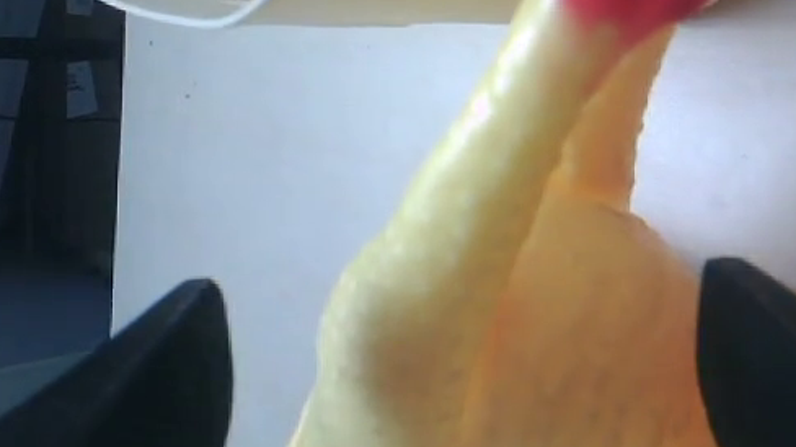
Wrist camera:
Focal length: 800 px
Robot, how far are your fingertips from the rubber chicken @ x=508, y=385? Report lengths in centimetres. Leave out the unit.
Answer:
1.5
